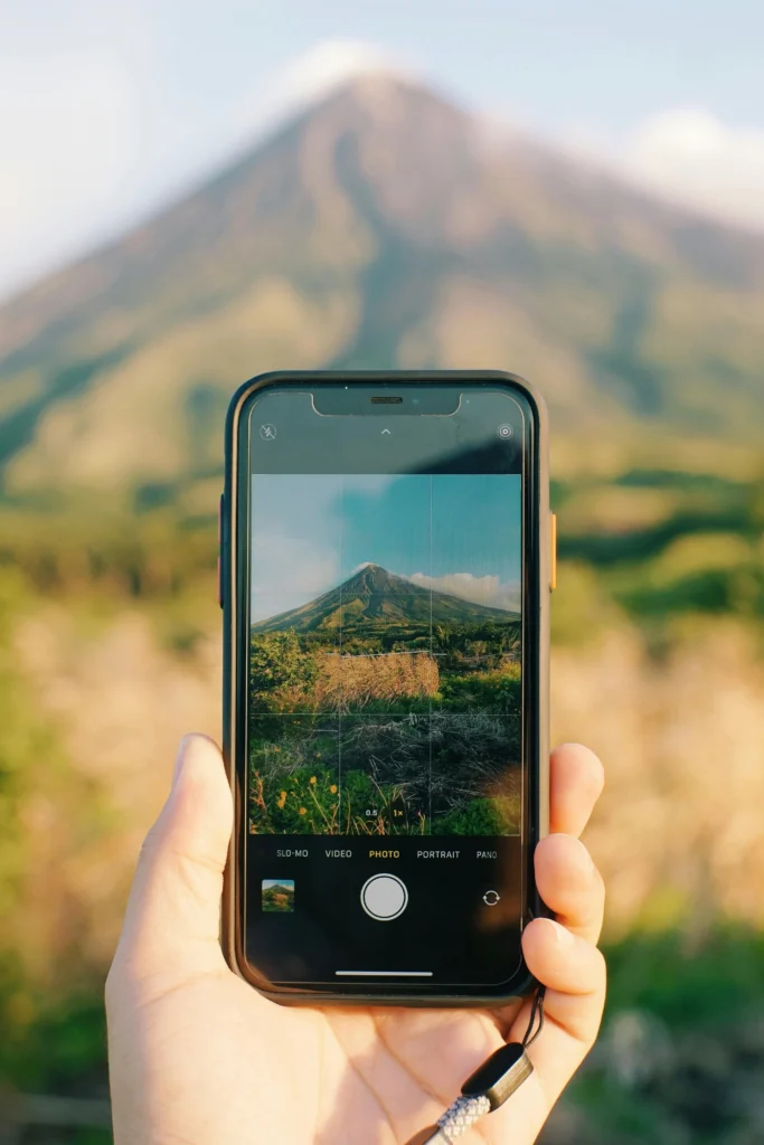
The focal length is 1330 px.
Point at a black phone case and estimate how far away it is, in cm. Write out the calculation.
Pixel: (242, 685)
Endpoints: (351, 1002), (402, 370)
Apparent size = √((402 - 351)² + (1002 - 370)²) = 634 px
Actual size ≈ 15.5 cm
Depth = focal length × actual size / apparent size = 1330 × 15.5 / 634 = 32.5 cm
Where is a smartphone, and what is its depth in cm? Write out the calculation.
Pixel: (385, 682)
Endpoints: (380, 1003), (389, 376)
Apparent size = √((389 - 380)² + (1003 - 376)²) = 627 px
Actual size ≈ 15.4 cm
Depth = focal length × actual size / apparent size = 1330 × 15.4 / 627 = 32.7 cm
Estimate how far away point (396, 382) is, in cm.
33.4
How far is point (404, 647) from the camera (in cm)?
32.5
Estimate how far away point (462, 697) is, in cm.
32.5
